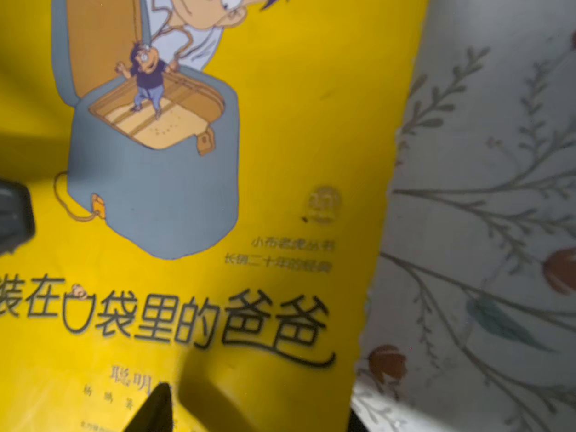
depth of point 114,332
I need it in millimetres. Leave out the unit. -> 87
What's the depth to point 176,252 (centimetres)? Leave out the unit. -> 8.5
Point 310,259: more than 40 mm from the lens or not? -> yes
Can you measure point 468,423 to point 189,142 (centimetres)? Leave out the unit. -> 11.4
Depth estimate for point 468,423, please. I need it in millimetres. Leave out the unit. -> 100
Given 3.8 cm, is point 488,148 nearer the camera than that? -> no
